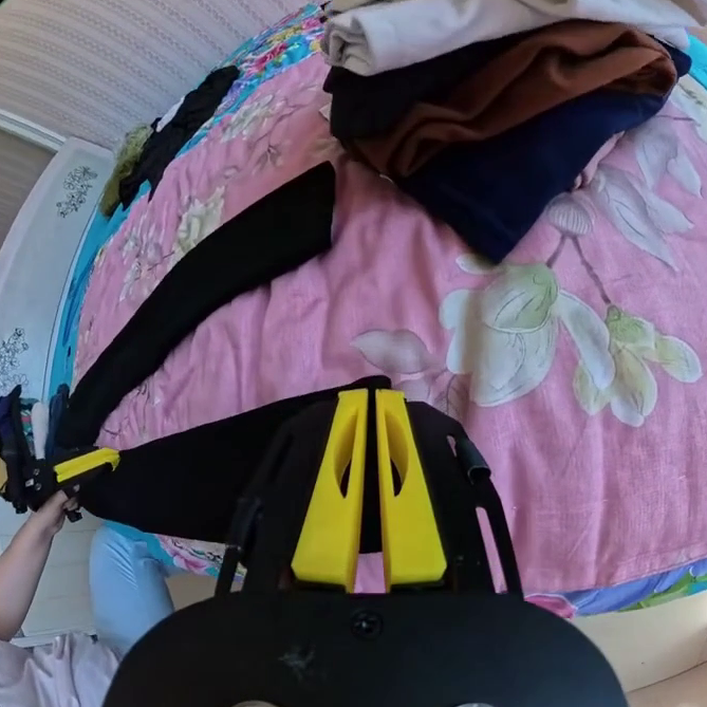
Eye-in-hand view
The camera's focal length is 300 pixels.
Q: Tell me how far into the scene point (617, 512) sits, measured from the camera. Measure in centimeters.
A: 10.5 centimeters from the camera.
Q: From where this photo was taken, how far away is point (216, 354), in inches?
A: Approximately 10.9 inches.
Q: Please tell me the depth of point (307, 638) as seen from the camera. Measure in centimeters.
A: It's 3.6 centimeters away.
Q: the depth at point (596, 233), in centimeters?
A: Point (596, 233) sits about 14.1 centimeters away.
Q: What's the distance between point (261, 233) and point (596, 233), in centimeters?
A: Around 26.8 centimeters.
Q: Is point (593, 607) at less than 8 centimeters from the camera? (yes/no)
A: no
